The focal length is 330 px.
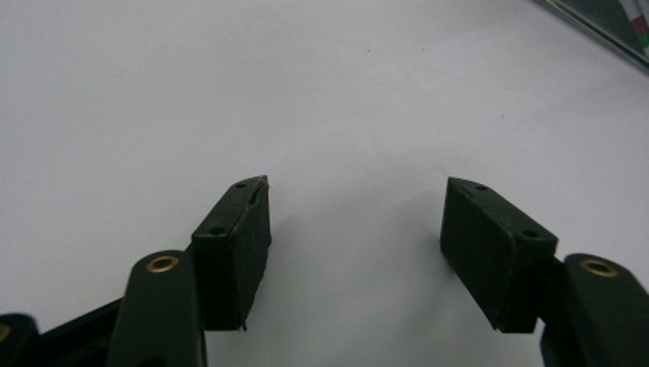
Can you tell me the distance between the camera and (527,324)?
79 mm

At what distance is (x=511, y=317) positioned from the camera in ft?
0.257

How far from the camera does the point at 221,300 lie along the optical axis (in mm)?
78

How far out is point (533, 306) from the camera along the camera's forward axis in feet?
0.254
